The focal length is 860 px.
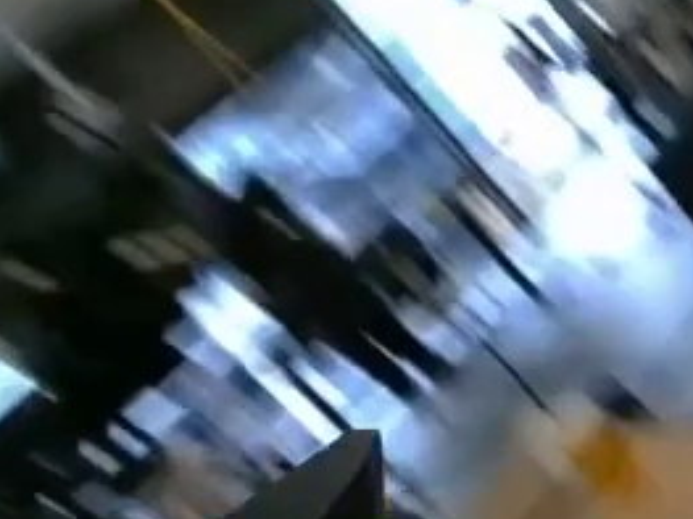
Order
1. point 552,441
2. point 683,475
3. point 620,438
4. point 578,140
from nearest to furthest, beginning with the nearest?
point 683,475 < point 620,438 < point 552,441 < point 578,140

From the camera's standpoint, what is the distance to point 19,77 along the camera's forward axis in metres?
3.45

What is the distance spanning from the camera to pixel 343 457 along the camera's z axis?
9.7 cm

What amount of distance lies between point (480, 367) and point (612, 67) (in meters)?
1.36

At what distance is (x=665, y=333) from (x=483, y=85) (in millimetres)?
1311

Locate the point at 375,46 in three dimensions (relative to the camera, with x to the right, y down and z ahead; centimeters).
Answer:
(13.7, -86.1, 360.1)

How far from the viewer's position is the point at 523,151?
11.821ft

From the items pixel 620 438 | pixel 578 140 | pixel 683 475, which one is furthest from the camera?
pixel 578 140

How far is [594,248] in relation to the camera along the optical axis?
361.5 cm

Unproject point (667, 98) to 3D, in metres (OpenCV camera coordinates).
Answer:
(1.335, -0.671, 3.456)

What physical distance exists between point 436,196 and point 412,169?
145mm

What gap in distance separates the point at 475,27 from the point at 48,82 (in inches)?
65.74

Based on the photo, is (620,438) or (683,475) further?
(620,438)

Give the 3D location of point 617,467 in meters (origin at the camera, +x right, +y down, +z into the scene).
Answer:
(0.208, 0.159, 0.626)

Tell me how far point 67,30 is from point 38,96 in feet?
0.89

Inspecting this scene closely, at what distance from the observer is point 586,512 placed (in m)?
0.61

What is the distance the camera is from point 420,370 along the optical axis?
3512 mm

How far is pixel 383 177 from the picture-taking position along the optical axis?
361.3cm

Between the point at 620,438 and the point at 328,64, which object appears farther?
the point at 328,64

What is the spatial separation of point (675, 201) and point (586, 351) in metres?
0.79

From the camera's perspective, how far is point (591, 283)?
3623 millimetres

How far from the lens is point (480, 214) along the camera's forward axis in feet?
11.80
